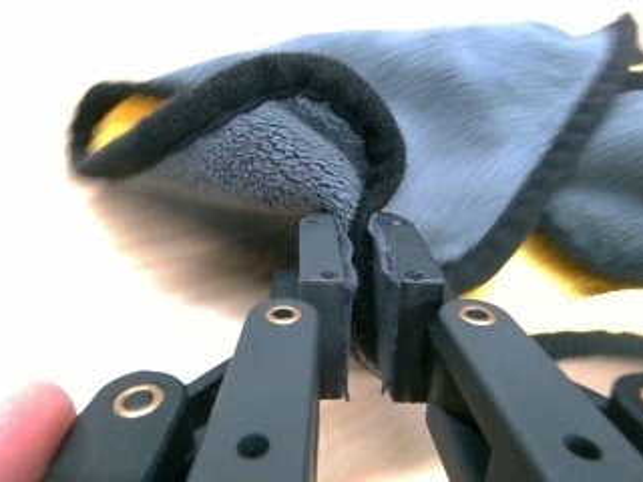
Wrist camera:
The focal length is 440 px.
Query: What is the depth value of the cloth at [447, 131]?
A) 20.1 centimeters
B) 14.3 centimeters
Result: B) 14.3 centimeters
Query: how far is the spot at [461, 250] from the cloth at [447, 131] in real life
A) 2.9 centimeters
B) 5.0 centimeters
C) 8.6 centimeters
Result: B) 5.0 centimeters
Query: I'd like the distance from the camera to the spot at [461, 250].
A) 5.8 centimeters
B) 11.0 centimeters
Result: B) 11.0 centimeters
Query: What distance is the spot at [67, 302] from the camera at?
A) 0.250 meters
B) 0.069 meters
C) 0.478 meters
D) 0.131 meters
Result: D) 0.131 meters
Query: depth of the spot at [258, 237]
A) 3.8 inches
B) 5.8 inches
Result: B) 5.8 inches
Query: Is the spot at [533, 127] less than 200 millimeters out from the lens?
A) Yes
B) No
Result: A) Yes
